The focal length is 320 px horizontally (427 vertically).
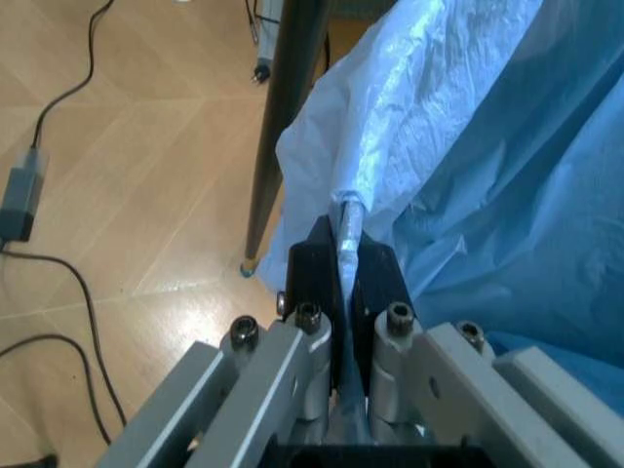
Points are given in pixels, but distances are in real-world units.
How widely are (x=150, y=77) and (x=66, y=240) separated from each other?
1.265 ft

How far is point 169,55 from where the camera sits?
898mm

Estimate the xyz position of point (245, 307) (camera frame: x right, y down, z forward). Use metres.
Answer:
(-0.167, 0.141, 0.797)

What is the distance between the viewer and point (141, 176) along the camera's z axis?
2.682ft

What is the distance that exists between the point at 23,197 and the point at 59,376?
1.066 feet

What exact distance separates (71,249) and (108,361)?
0.734ft

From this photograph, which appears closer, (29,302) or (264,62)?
(29,302)

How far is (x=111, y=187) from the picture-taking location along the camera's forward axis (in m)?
0.797

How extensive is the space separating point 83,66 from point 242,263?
23.23 inches

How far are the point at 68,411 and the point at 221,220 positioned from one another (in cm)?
46.1

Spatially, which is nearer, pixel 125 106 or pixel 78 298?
pixel 78 298

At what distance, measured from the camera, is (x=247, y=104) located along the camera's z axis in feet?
2.993

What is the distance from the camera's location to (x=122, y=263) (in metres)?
0.768

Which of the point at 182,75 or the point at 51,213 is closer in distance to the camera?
the point at 51,213

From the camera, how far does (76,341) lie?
0.716m

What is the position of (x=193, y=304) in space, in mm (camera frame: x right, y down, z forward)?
(-292, 133, 780)

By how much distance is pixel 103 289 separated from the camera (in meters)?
0.749

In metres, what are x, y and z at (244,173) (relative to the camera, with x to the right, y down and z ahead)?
(-0.185, -0.123, 0.870)

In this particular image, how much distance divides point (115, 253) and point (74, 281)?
0.321ft

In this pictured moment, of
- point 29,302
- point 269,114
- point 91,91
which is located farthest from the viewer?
point 91,91

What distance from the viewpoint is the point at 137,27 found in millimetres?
897

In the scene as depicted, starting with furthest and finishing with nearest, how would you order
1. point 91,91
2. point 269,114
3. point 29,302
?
point 91,91, point 29,302, point 269,114

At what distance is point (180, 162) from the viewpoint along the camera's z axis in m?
0.843
